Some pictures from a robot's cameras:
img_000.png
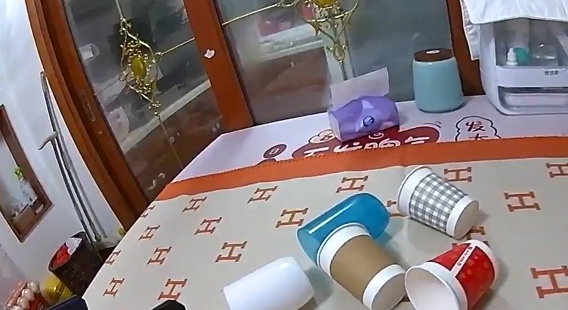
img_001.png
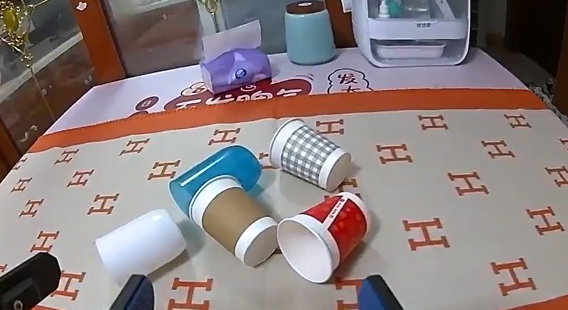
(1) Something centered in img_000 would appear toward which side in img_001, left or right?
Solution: left
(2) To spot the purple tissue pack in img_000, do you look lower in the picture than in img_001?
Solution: yes
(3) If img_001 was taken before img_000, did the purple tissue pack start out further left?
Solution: yes
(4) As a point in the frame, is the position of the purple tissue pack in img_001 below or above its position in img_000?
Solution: above
